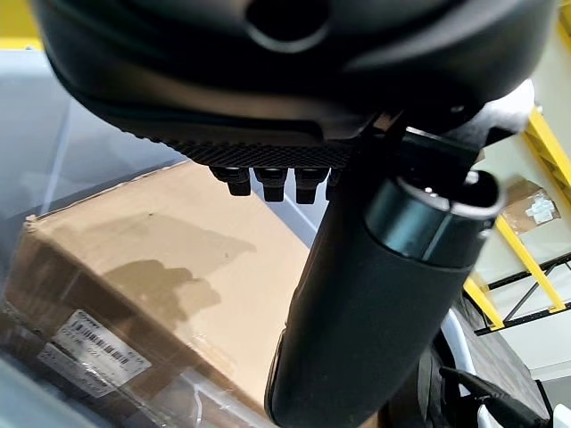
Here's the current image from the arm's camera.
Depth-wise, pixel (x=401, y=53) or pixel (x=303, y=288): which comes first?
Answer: pixel (x=401, y=53)
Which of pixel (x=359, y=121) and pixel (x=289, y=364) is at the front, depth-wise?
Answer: pixel (x=359, y=121)
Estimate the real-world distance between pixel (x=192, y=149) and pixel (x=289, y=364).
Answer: roughly 3.2 inches
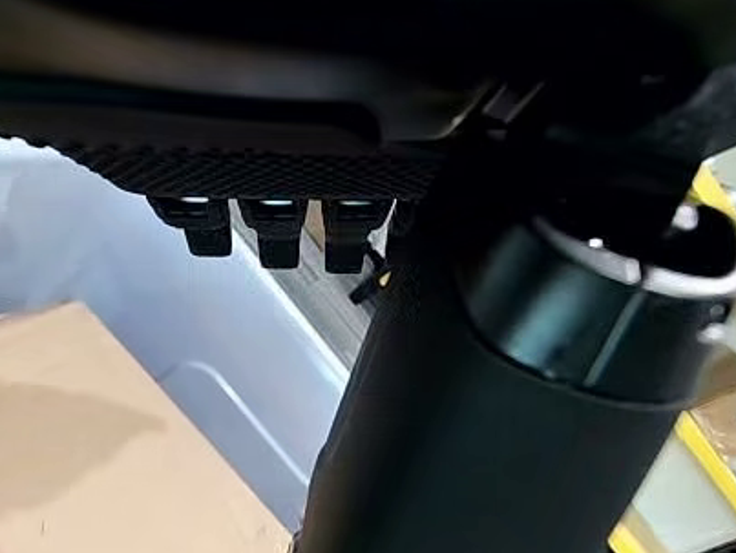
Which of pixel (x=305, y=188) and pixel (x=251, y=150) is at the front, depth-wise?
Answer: pixel (x=251, y=150)
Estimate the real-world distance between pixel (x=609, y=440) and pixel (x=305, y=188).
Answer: roughly 2.3 inches
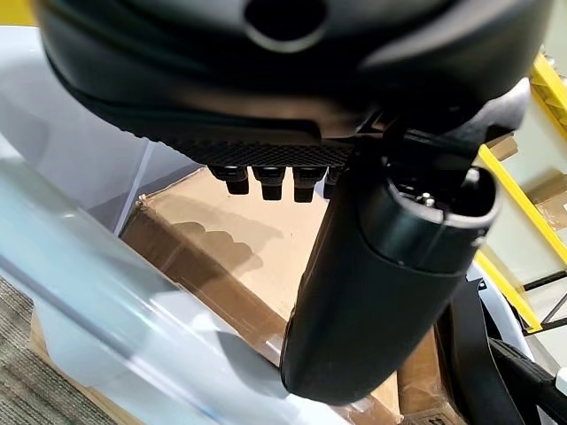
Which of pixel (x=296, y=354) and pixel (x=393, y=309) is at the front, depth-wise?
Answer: pixel (x=393, y=309)
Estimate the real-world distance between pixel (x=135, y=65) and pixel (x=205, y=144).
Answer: roughly 1.2 inches
